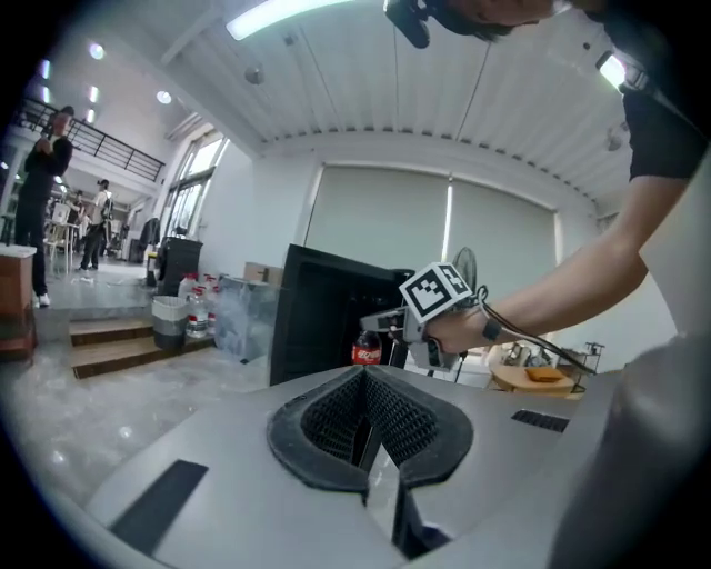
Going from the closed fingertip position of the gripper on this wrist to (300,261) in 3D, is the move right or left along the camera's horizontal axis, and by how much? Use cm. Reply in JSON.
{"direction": "left", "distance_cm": 15.4}

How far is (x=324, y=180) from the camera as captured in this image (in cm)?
214.8

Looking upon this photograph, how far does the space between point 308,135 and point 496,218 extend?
281.6 cm

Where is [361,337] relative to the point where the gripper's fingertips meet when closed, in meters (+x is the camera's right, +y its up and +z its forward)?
(-0.005, -0.060, 0.225)

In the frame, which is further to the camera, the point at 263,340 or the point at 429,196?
the point at 429,196

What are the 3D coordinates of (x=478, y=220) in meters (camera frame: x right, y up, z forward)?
(1.483, 0.774, 1.799)

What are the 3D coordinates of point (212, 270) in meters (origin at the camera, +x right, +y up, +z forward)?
(-2.335, 0.182, 2.170)

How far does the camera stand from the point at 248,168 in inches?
84.40

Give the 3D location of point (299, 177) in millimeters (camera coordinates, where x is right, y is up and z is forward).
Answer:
(-813, 1406, 1975)

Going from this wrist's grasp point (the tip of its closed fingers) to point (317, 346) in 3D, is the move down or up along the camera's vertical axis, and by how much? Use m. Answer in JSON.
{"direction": "down", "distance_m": 0.245}

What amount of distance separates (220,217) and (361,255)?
7.953 ft

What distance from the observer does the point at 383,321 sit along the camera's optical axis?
0.301 m

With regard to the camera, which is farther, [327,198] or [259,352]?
[327,198]

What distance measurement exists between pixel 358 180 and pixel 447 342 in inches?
91.92

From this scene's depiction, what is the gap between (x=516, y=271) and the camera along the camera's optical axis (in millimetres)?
1688

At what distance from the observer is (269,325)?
1.688 metres

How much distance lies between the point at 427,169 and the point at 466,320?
92.86 inches

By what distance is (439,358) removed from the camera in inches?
9.89

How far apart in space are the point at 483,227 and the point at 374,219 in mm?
1388

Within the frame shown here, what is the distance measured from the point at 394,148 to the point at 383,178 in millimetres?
408

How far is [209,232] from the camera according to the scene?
7.327 feet

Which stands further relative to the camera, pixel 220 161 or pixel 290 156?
pixel 220 161

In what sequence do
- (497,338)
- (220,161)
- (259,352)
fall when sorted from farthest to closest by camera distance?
(220,161) > (259,352) > (497,338)

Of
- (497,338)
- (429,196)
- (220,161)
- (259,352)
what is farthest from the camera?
(220,161)

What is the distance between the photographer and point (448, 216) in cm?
186.4

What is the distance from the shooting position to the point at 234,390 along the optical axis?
1003 millimetres

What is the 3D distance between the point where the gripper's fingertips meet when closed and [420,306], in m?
0.147
